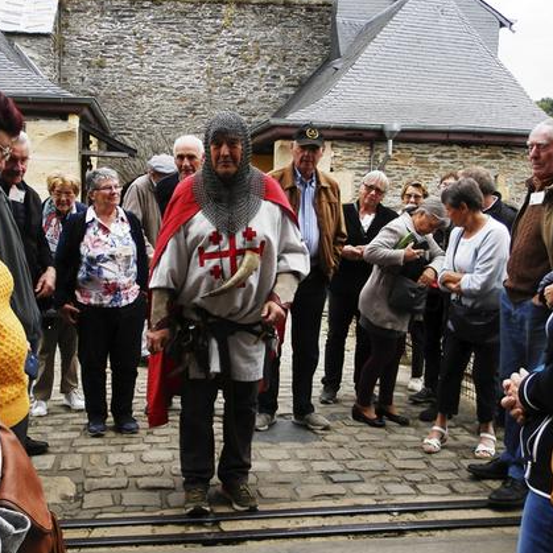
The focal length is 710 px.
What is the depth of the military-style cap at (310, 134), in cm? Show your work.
Edges: (294, 139), (323, 139)
Real size ≈ 18.0 cm
Size in pixels = 323 - 294 = 29 px
Depth = focal length · real size / size in pixels = 710 · 18.0 / 29 = 440.7 cm
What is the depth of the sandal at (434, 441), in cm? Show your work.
Edges: (434, 425), (434, 454)
Real size ≈ 16.7 cm
Size in pixels = 454 - 425 = 29 px
Depth = focal length · real size / size in pixels = 710 · 16.7 / 29 = 408.9 cm
